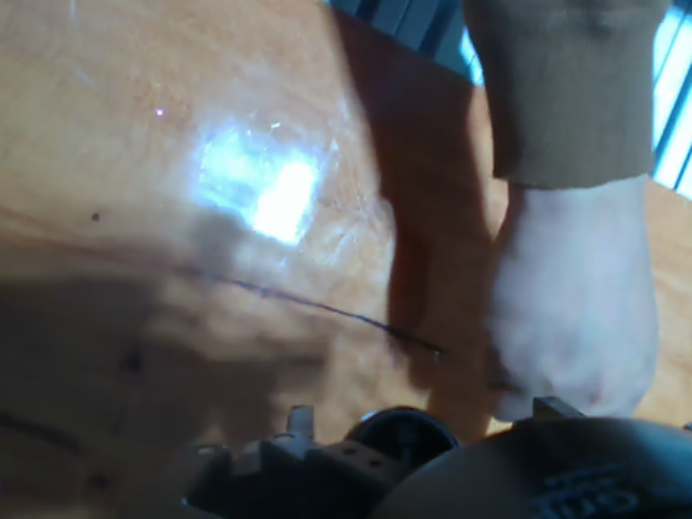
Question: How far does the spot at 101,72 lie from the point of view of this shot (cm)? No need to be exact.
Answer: 36 cm

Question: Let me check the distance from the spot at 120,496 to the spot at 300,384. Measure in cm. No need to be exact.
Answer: 13 cm

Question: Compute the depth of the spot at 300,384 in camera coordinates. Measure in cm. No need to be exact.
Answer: 41 cm

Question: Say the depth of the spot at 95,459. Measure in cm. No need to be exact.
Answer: 38 cm

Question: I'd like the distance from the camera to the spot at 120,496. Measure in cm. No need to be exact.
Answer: 38 cm

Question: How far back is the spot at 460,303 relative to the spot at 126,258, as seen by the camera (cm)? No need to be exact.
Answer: 6 cm

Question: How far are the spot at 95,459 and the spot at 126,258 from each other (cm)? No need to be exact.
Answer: 12 cm

